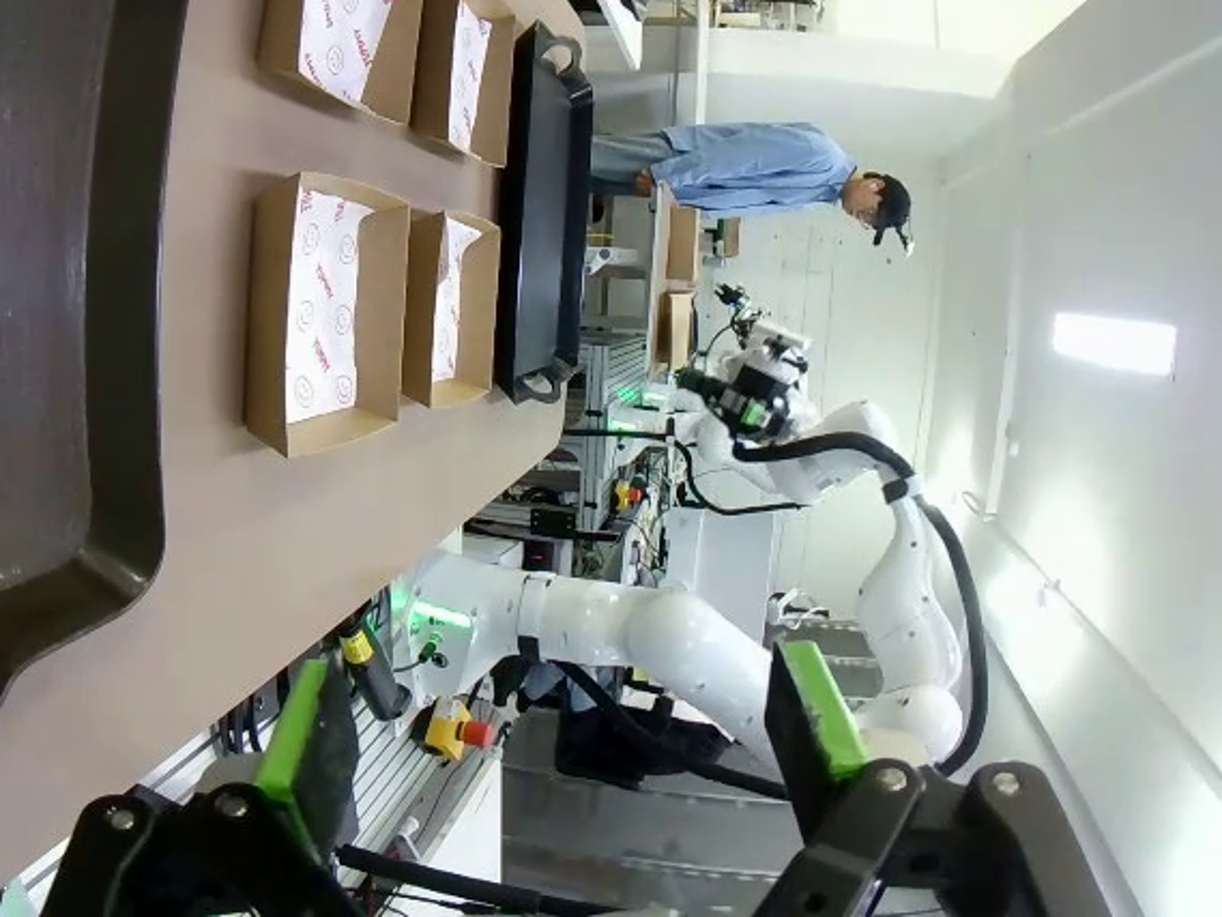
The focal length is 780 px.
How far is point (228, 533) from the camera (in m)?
0.37
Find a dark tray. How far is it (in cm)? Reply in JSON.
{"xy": [41, 3], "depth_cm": 20.2}
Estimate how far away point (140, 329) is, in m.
0.26
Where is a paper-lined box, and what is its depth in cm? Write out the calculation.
Location: (329, 241)
Edges: (318, 451), (334, 177)
Size in pixels = sqrt((334 - 318)^2 + (451 - 177)^2) = 274 px
Real size ≈ 15.7 cm
Depth = focal length * real size / size in pixels = 780 * 15.7 / 274 = 44.7 cm
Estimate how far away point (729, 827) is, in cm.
356.3
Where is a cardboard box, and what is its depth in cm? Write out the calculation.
Location: (381, 235)
Edges: (317, 451), (334, 177)
Size in pixels = sqrt((334 - 317)^2 + (451 - 177)^2) = 275 px
Real size ≈ 15.7 cm
Depth = focal length * real size / size in pixels = 780 * 15.7 / 275 = 44.5 cm
